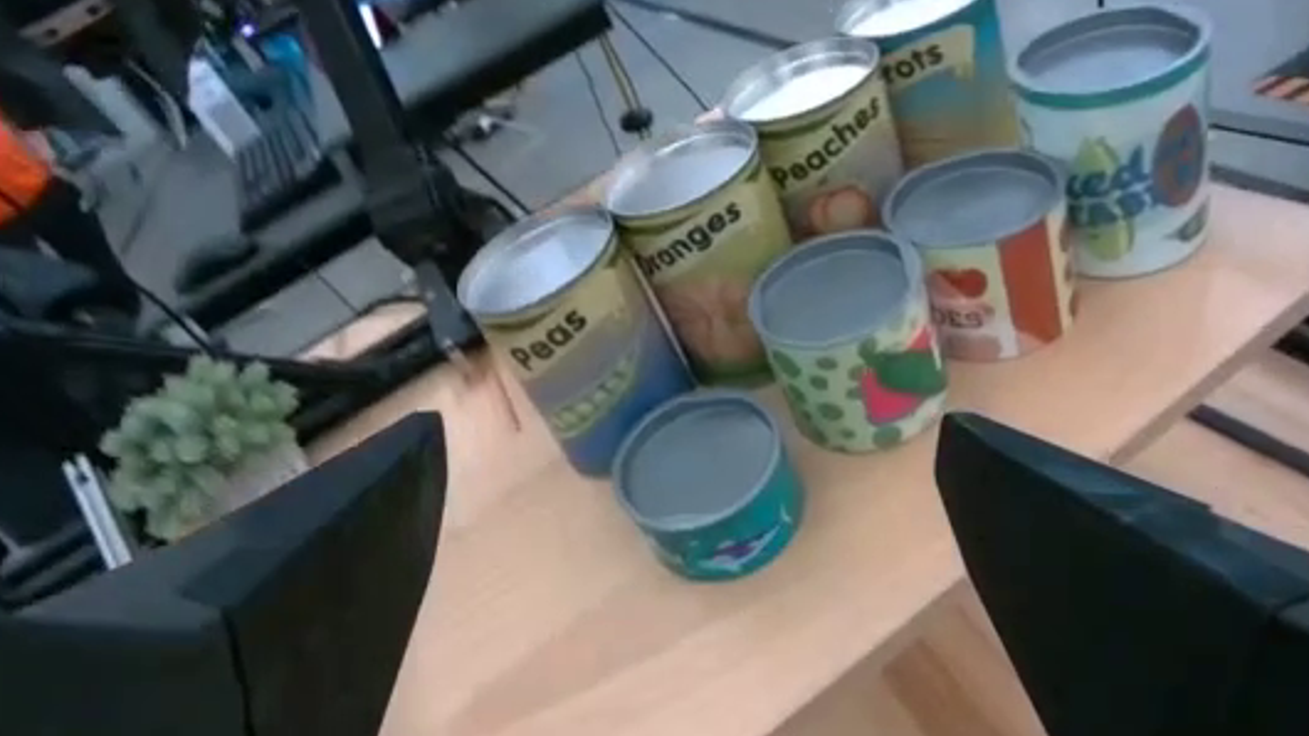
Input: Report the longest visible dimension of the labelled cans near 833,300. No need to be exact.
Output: 8 cm
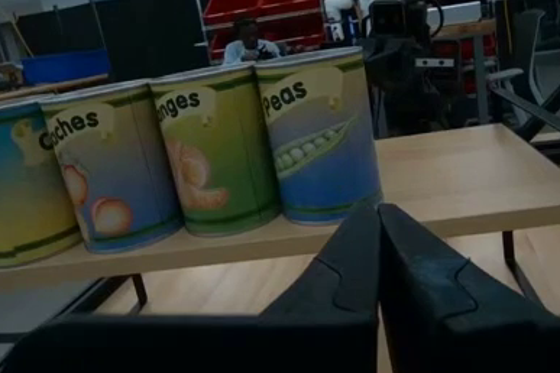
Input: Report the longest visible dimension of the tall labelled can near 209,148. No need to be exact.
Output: 10 cm
